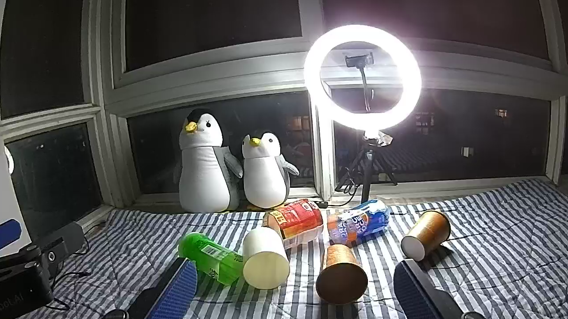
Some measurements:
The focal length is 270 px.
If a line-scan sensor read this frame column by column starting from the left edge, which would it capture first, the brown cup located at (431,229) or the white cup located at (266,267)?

the white cup

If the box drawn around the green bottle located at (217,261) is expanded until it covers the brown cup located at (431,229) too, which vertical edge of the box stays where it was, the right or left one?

left

